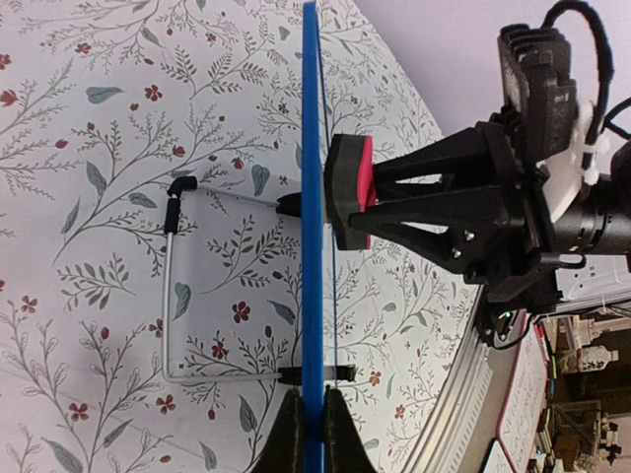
**Question:** So is the spot at (74, 220) further from the camera than 20 inches, would you say?
**Answer:** No

**Question:** Which lies at the greater depth: the spot at (153, 271) or the spot at (180, 128)?
**Answer:** The spot at (180, 128)

**Question:** is the spot at (125, 212) more distant from the lens than the spot at (568, 141)
**Answer:** Yes

**Question:** Is the spot at (214, 423) nearer to the camera than the spot at (377, 385), or the other way round?
**Answer:** The spot at (214, 423)

